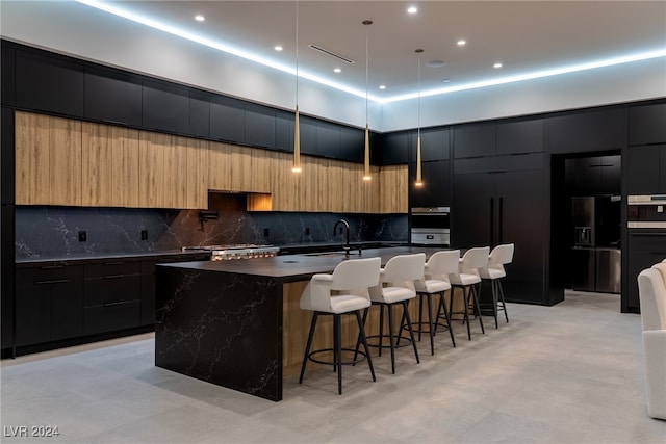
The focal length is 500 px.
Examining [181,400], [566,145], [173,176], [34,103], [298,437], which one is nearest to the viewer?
[298,437]

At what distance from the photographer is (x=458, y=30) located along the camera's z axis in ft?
18.5

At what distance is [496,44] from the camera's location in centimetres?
608

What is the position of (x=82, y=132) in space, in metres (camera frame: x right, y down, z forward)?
(-2.54, -0.91, 5.11)

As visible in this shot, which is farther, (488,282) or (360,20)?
(488,282)

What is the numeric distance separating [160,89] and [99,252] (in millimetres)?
1962

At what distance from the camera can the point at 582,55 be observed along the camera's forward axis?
21.5ft

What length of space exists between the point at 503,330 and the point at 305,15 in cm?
404

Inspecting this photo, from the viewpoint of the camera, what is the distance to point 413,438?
2812 millimetres

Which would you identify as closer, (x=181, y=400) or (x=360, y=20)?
(x=181, y=400)

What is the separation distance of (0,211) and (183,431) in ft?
9.41

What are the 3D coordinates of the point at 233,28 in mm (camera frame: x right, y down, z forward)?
(-1108, -2157, 5602)

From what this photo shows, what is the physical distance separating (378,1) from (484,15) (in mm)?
1172

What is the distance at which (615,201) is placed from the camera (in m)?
8.55

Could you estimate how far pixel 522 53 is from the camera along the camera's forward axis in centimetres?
646

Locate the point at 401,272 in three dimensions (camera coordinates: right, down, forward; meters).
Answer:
(0.55, 0.41, 4.08)

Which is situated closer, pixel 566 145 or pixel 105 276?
pixel 105 276

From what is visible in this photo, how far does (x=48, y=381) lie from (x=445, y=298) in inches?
165

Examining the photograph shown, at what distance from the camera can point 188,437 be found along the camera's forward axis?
2.82m

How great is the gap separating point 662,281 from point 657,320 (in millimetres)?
413

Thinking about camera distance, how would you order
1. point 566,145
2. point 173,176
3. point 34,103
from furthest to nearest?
1. point 566,145
2. point 173,176
3. point 34,103

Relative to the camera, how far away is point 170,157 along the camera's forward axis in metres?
5.89

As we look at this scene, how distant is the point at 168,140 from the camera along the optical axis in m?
5.88
